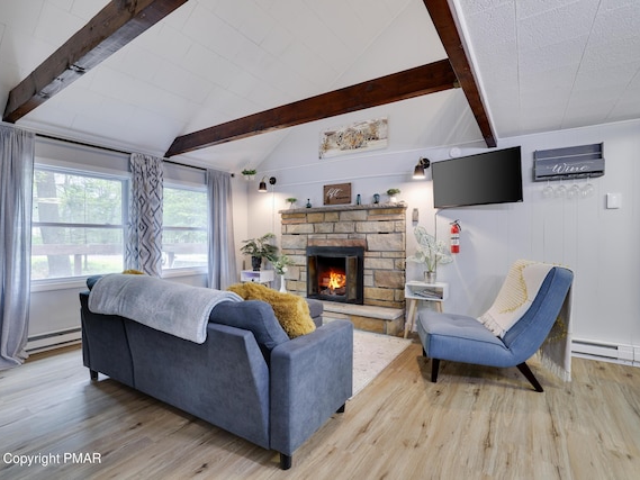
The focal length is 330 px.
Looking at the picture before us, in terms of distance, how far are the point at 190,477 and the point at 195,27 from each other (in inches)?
135

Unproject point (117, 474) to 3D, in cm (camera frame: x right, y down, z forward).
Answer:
(-96, 112, 156)

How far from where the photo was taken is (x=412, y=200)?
403 cm

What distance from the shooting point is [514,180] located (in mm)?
3233

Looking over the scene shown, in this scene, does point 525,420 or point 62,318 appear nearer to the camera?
point 525,420

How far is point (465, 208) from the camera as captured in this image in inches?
145

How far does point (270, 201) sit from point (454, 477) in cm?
438

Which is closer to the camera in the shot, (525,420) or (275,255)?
(525,420)

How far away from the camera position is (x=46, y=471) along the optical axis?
1582mm

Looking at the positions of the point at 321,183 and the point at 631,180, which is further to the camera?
the point at 321,183

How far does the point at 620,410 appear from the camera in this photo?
84.8 inches

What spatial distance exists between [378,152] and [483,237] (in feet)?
5.44

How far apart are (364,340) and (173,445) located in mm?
2226

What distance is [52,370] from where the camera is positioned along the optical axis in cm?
279

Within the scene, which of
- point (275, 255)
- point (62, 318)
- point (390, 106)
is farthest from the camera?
point (275, 255)

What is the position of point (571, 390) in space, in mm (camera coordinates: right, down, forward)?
(1872, 1120, 2444)

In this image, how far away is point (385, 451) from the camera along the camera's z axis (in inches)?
68.8

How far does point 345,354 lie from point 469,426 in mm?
856

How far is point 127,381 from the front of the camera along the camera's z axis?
225cm

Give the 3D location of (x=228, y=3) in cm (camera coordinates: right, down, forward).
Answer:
(-81, -209, 290)

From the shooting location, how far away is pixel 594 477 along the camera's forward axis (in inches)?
61.6

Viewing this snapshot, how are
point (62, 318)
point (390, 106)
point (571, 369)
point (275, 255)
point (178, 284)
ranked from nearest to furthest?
1. point (178, 284)
2. point (571, 369)
3. point (62, 318)
4. point (390, 106)
5. point (275, 255)

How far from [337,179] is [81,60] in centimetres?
307
